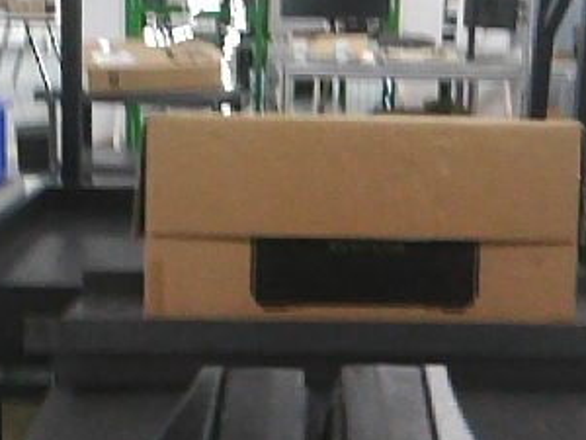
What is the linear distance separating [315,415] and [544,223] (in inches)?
37.55

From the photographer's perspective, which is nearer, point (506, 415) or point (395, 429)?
point (395, 429)

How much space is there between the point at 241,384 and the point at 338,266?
0.916 meters

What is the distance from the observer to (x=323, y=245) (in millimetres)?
1012

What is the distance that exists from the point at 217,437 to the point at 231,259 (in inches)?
36.07

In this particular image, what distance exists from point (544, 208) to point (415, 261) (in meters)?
0.146

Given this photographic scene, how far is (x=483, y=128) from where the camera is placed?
0.983 meters

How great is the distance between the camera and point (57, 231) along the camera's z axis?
5.682 ft

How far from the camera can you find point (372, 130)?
97.5 centimetres

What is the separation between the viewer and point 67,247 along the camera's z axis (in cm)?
164.0

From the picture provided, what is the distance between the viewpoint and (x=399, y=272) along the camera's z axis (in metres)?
1.023

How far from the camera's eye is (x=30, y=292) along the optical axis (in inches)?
53.86

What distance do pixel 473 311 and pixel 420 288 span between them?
0.063 meters

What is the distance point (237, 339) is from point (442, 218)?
0.809ft

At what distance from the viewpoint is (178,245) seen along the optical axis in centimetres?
100.1

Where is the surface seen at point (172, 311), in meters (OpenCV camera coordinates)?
(-0.125, 0.095, 1.015)

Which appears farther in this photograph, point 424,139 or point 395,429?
point 424,139

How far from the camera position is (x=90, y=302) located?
3.837 feet

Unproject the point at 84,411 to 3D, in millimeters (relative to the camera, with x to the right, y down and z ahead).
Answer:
(-206, 189, 977)

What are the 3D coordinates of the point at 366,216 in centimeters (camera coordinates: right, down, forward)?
(7.6, -0.4, 100.5)
